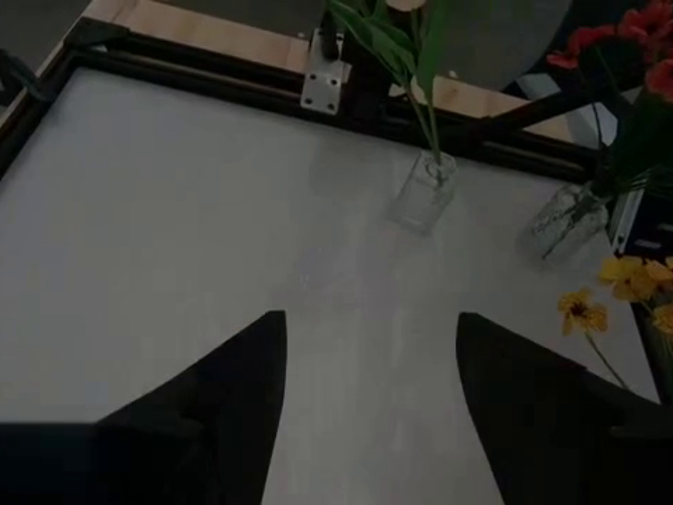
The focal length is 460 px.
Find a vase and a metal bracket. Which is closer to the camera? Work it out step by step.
Vase: pixel (424, 198), depth: about 50.5 cm
Metal bracket: pixel (324, 70), depth: about 64.3 cm
Depths: 50.5 < 64.3
Closer: vase
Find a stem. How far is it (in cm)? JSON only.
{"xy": [604, 359], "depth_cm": 51.0}
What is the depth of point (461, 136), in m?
0.62
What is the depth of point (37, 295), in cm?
40.4
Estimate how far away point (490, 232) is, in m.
0.58
